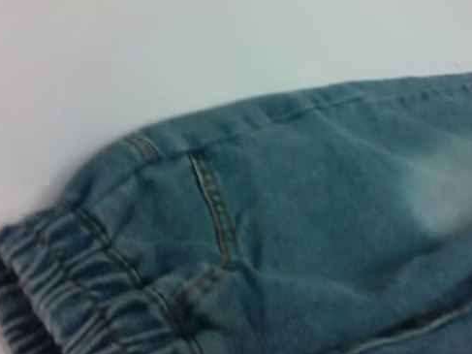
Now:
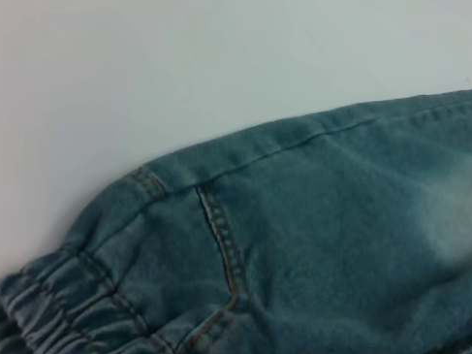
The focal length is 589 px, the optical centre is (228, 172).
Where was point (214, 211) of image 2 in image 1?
[206, 177]
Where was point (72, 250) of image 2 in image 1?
[68, 206]
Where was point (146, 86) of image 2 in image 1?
[141, 57]
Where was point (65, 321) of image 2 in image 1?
[61, 271]
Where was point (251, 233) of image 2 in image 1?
[242, 199]
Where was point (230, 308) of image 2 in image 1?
[221, 267]
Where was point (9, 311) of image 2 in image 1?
[6, 260]
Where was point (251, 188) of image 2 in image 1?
[243, 157]
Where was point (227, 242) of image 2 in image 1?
[218, 208]
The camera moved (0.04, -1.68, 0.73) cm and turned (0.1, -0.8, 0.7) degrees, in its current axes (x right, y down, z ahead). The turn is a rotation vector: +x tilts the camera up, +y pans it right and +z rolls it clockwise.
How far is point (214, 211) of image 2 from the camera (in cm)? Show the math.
Match in image 1: (206, 177)
Lens distortion: small
With the camera's turn undone = (206, 177) rotated by (-0.1, 0.8, -0.7) degrees = (214, 178)
Disparity in y = 178 − 211 = -33 px
Pixels from centre = 178 − 172 = 6 px
Depth = (focal length × move down − pixels from centre × move ahead) ÷ disparity = (589 × (-1.68) − 6 × 0.73) ÷ (-33) = (-989.52 − 4.38) ÷ (-33) = -993.9 ÷ (-33) = 30.1 cm
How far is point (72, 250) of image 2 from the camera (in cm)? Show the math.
Match in image 1: (68, 206)
Lens distortion: small
With the camera's turn undone = (68, 206) rotated by (-0.1, 0.8, -0.7) degrees = (77, 209)
Disparity in y = 209 − 250 = -41 px
Pixels from centre = 209 − 172 = 37 px
Depth = (focal length × move down − pixels from centre × move ahead) ÷ disparity = (589 × (-1.68) − 37 × 0.73) ÷ (-41) = (-989.52 − 27.01) ÷ (-41) = -1016.53 ÷ (-41) = 24.8 cm
